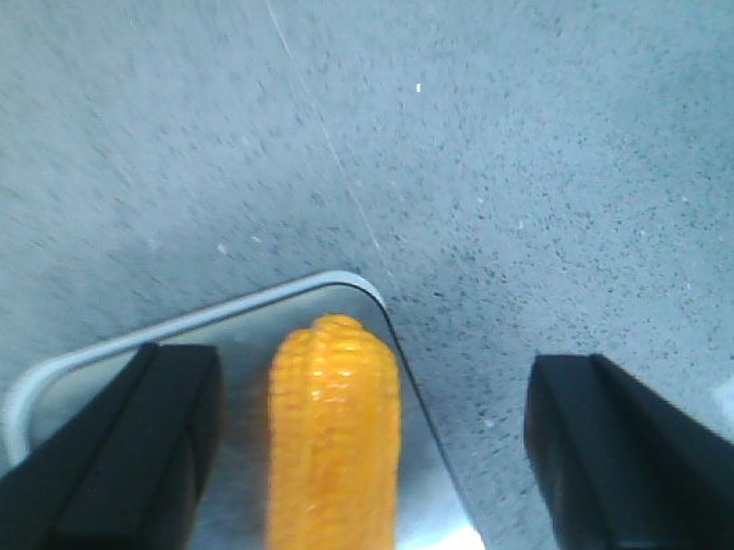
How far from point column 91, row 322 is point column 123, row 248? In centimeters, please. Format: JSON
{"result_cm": 3.4}
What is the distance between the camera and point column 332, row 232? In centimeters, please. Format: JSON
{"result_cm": 31.2}
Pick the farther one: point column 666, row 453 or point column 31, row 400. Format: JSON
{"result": "point column 31, row 400"}
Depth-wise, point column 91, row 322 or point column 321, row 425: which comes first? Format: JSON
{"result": "point column 321, row 425"}
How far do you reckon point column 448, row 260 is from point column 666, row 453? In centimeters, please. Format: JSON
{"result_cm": 24.1}
